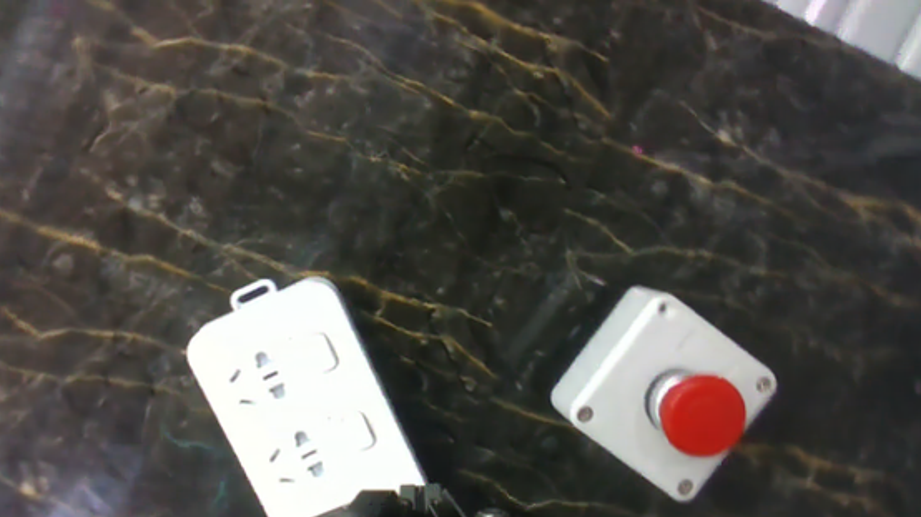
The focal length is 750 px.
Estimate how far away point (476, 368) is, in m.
0.388
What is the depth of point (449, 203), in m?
0.378
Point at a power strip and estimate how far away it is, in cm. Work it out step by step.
Position in the image: (280, 364)
Edges: (226, 435), (371, 368)
Apparent span = sqrt((371 - 226)^2 + (435 - 368)^2) = 160 px
True span: about 7.3 cm
Distance from the camera = focal length * true span / apparent span = 750 * 7.3 / 160 = 34.2 cm
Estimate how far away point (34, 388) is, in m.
0.361
